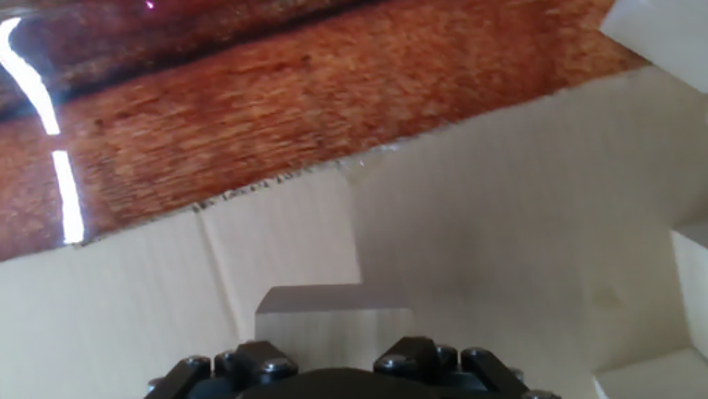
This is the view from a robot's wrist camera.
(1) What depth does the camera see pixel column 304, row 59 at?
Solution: approx. 32.2 cm
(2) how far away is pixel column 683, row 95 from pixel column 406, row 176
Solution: approx. 14.0 cm
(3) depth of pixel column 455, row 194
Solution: approx. 32.1 cm
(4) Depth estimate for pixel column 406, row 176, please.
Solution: approx. 32.2 cm
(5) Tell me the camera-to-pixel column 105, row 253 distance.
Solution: approx. 34.3 cm
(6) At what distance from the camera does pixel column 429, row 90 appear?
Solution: approx. 31.9 cm
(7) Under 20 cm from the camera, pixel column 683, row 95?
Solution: nope
